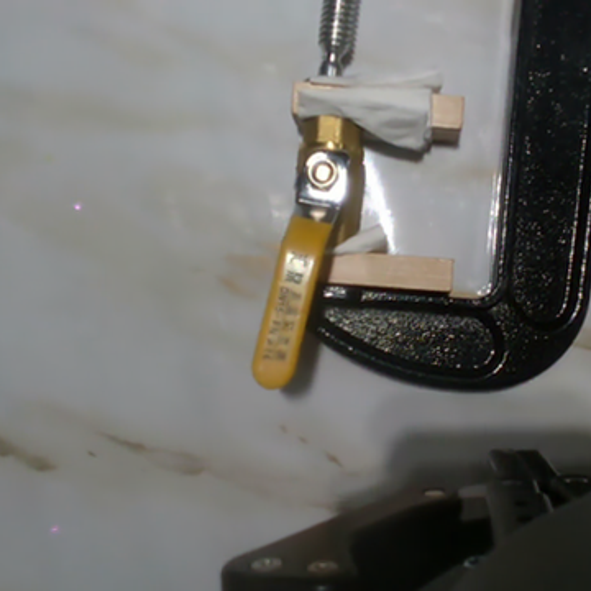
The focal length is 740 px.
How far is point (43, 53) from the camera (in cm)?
35.0
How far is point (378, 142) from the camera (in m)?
0.351
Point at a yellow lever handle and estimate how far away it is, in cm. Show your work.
Location: (293, 288)
Endpoints: (267, 388), (311, 218)
Apparent size = sqrt((311 - 267)^2 + (388 - 218)^2) = 176 px
Actual size: about 6.8 cm
Depth = focal length * actual size / apparent size = 740 * 6.8 / 176 = 28.6 cm
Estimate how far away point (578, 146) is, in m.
0.338
